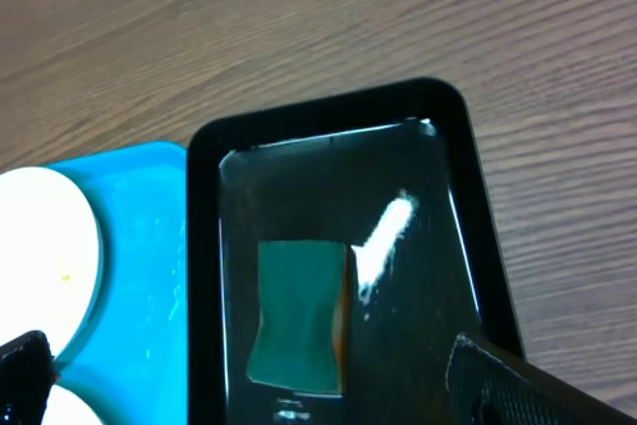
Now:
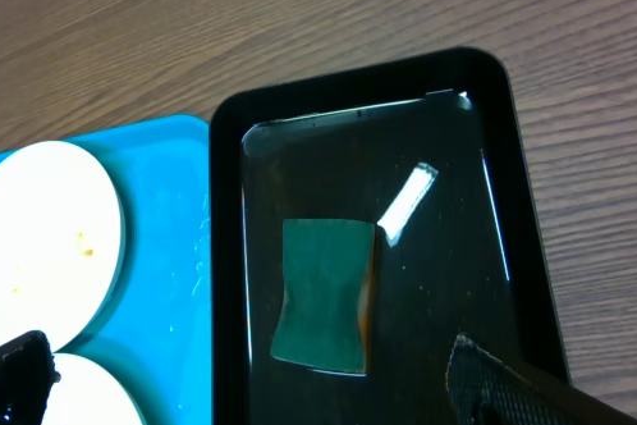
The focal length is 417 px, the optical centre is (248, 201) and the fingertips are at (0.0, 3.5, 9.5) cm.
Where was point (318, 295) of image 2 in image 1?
[293, 316]
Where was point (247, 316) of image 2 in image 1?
[223, 340]
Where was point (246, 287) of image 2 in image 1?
[222, 311]
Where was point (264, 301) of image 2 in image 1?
[240, 324]
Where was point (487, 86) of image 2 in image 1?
[448, 115]
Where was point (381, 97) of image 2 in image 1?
[353, 124]
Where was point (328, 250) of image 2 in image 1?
[302, 271]
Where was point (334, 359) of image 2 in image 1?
[310, 380]
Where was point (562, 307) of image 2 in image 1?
[525, 324]
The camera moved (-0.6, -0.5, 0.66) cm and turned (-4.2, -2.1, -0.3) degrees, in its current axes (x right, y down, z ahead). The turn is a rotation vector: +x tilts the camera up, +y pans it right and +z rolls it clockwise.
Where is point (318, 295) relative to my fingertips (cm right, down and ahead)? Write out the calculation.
In image 1: (293, 316)
Lens distortion: small
Without the rotation = (293, 316) rotated by (4.2, 2.1, 0.3) degrees = (307, 284)
Parallax in x = 307 − 318 = -11 px
Pixels from centre = 307 − 248 = 59 px
Depth = (focal length × move right − pixels from centre × move ahead) / parallax = (417 × (-0.6) − 59 × 0.66) / (-11) = (-250.2 − 38.94) / (-11) = -289.14 / (-11) = 26.3 cm
Right of the camera = (x − centre x) × depth / focal length = (318 − 248) × 26.3 / 417 = 4.4 cm
Down from the camera = (y − centre y) × depth / focal length = (295 − 201) × 26.3 / 417 = 5.9 cm
Offset = (right, down, depth) − fingertips = (4.4, 5.9, 26.3) − (0.0, 3.5, 9.5) = (4.4, 2.4, 16.8) cm
Would the fingertips close on that exact spot? no
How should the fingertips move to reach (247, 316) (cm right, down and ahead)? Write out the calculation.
In image 1: (223, 340)
Lens distortion: small
Without the rotation = (223, 340) rotated by (4.2, 2.1, 0.3) degrees = (238, 307)
Parallax in x = 238 − 247 = -9 px, too small to triangulate
Estimated depth ≈ 29.2 cm
Right of the camera = (x − centre x) × depth / focal length = (247 − 248) × 29.2 / 417 = -0.1 cm
Down from the camera = (y − centre y) × depth / focal length = (316 − 201) × 29.2 / 417 = 8.1 cm
Offset = (right, down, depth) − fingertips = (-0.1, 8.1, 29.2) − (0.0, 3.5, 9.5) = (-0.1, 4.6, 19.7) cm
Would the fingertips close on that exact spot? no
